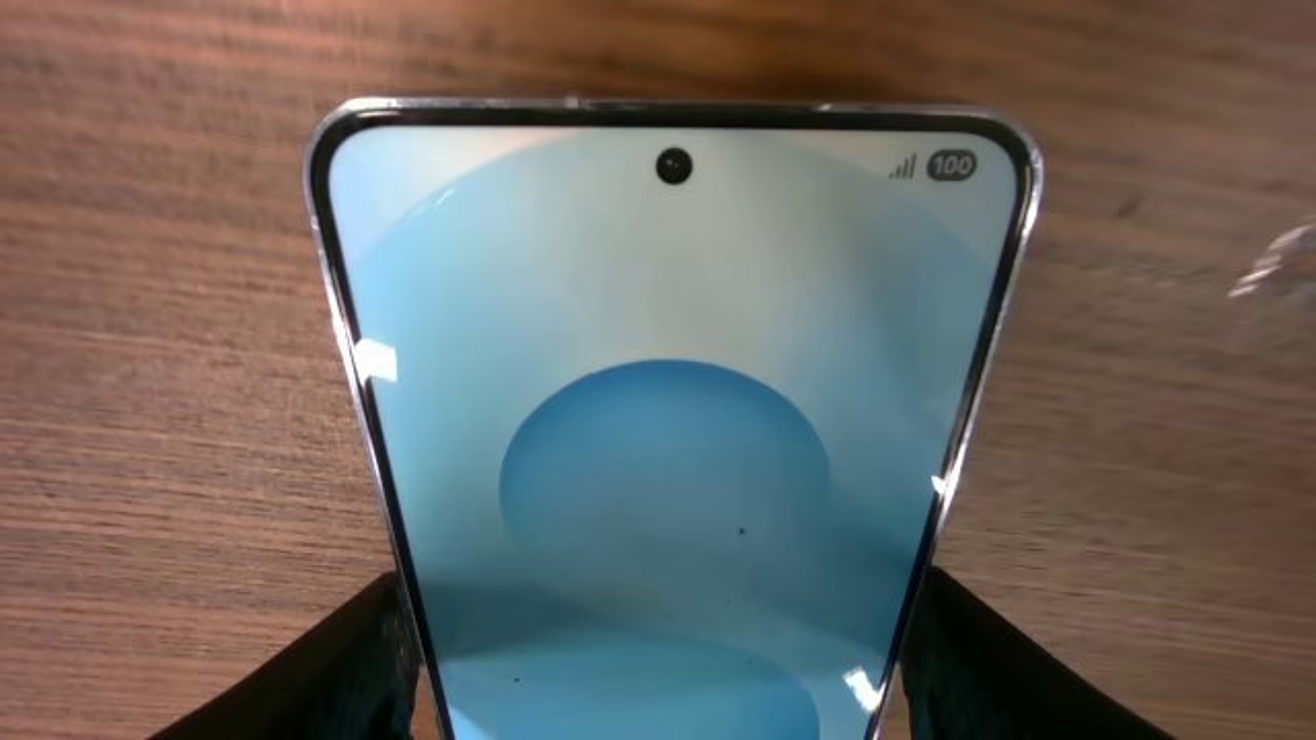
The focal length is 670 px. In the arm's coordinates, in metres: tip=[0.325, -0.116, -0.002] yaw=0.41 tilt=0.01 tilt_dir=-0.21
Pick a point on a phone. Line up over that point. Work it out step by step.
Phone: at (669, 294)
Where the gripper would land: (652, 607)
Offset right in the picture: about 0.002 m
Offset up in the picture: about 0.050 m
Picture right, in the arm's axes = (cos(yaw), sin(yaw)) = (cos(0.41), sin(0.41)) = (0.917, 0.399)
Picture up, in the arm's axes = (-sin(yaw), cos(yaw)) = (-0.399, 0.917)
Move = offset right * picture right + offset up * picture up = 0.002 * (0.917, 0.399) + 0.050 * (-0.399, 0.917) = (-0.018, 0.047) m
New position = tip + move = (0.325, -0.116) + (-0.018, 0.047) = (0.307, -0.069) m
Distance to move = sqrt((-0.018)^2 + 0.047^2) = 0.050 m
Lined up before moving (within 0.02 m)? 0.050 >= 0.02, so no
